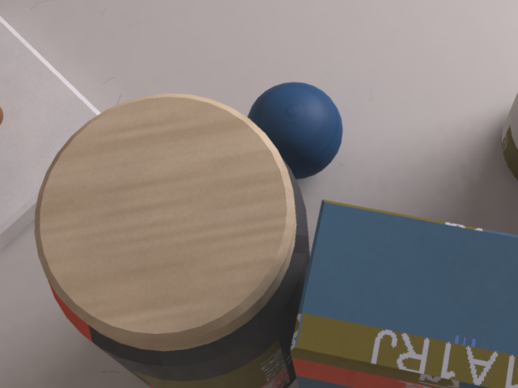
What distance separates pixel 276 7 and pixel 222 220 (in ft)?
0.69

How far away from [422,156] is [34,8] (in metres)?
0.19

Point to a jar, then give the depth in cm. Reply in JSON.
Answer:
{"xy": [177, 243], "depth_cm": 24.7}

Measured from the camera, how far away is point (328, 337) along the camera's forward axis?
208 millimetres

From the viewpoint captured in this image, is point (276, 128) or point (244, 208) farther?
point (276, 128)

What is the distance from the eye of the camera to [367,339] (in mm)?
207

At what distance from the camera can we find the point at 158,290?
243mm

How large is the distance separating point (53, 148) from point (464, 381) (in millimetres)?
246

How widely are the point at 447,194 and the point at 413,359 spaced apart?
0.667 ft

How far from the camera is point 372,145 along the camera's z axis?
0.41 m

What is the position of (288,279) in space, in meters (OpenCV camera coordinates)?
(0.008, 0.023, 0.260)

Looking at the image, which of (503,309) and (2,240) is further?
(2,240)

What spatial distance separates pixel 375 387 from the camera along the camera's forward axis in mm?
232

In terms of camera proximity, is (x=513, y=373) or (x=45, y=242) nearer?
(x=513, y=373)

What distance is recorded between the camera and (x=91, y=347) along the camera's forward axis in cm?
39.0

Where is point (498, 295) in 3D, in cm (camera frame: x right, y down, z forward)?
(5.2, 2.2, 20.8)

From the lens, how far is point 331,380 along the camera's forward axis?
0.775 ft

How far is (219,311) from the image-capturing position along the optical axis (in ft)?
0.79
